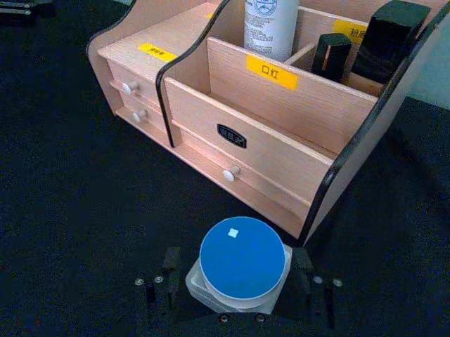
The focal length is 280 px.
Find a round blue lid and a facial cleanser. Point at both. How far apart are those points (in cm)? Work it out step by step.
Round blue lid: at (242, 260), depth ≈ 16.5 cm
Facial cleanser: at (261, 24), depth ≈ 22.4 cm
Difference across the image ≈ 17.3 cm
Depth difference = 22.4 − 16.5 = 5.9 cm
Straight-line distance = √(difference across the image² + depth difference²) = √(17.3² + 5.9²) = 18.3 cm
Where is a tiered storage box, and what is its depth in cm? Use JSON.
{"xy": [281, 147], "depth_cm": 19.1}
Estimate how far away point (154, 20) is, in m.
0.328
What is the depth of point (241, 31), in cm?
28.9
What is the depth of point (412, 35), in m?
0.174
